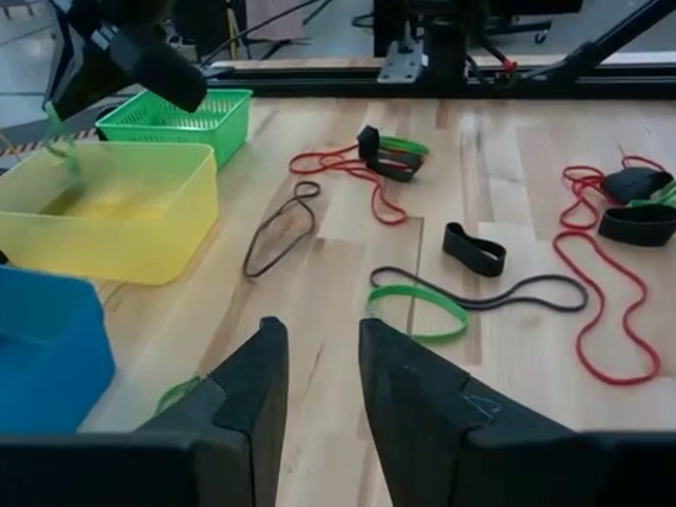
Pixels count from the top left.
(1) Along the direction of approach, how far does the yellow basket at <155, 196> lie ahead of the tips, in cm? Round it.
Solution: ~35 cm
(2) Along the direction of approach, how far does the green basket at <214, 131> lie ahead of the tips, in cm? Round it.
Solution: ~39 cm
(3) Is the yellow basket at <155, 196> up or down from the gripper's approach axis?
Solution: down
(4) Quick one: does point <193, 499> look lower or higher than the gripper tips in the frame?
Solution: lower
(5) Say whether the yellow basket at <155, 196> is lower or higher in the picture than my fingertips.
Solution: higher
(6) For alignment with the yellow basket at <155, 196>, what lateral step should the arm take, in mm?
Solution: left by 139 mm
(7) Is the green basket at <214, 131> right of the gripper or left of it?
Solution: left
